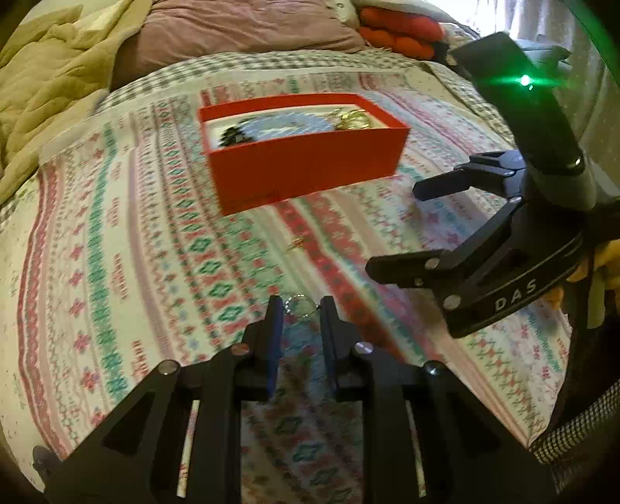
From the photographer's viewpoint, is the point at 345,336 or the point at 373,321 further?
the point at 373,321

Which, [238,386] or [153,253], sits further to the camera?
[153,253]

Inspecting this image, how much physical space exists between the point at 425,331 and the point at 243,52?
2.228 ft

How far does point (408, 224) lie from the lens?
189mm

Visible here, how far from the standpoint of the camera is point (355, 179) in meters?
0.207

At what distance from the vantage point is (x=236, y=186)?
0.528ft

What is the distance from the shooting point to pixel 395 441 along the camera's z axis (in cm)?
3.9

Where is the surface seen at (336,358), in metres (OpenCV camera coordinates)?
(0.013, 0.039, 0.076)

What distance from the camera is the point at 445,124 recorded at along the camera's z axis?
1.080 feet

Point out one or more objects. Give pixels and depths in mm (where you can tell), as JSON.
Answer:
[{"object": "mauve pillow", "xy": [240, 27]}, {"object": "blanket", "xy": [116, 271], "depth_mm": 138}, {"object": "yellow-green quilt", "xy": [50, 69]}, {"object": "red box", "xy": [305, 163], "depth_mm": 171}, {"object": "small silver ring", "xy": [301, 306]}]

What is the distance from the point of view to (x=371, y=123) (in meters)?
0.215

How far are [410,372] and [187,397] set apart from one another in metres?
0.077

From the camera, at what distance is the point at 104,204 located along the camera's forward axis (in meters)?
0.171

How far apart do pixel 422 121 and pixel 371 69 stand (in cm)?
20.6

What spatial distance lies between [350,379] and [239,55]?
558mm

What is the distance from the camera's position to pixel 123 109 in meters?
0.238

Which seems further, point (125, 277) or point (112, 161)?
point (112, 161)

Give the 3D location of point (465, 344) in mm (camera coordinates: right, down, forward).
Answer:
(119, 71, 130)
